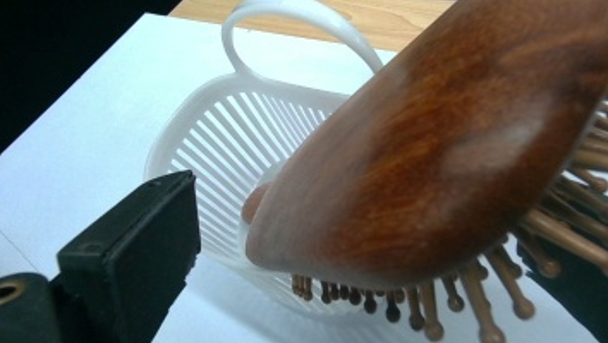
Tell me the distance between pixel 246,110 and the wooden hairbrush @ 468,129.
0.189 metres
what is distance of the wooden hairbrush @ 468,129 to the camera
0.043 metres
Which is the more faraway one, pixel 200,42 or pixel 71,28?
Pixel 71,28
